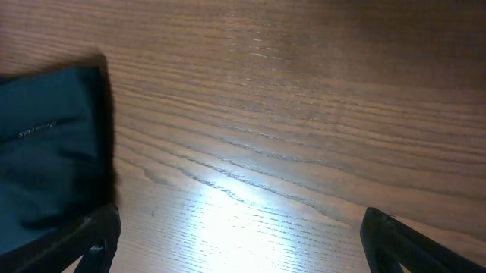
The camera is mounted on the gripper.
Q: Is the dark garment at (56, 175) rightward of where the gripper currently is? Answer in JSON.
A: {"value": false}
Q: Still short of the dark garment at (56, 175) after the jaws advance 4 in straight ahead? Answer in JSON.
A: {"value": true}
